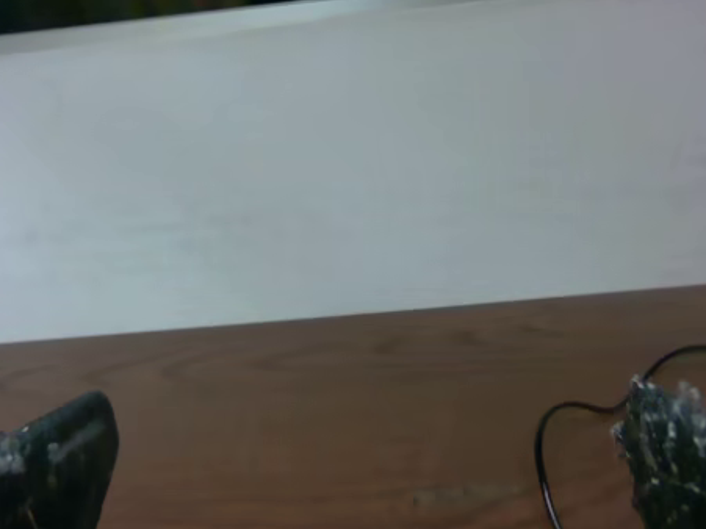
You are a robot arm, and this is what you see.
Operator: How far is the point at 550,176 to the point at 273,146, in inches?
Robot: ~13.0 inches
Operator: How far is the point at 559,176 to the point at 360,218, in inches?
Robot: ~9.6 inches
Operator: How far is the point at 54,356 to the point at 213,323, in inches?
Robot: ~7.8 inches
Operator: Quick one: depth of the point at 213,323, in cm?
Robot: 67.2 centimetres, roughly.
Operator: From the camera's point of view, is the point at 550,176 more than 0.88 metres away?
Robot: no
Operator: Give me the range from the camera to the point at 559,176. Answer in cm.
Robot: Somewhere near 60.1 centimetres.
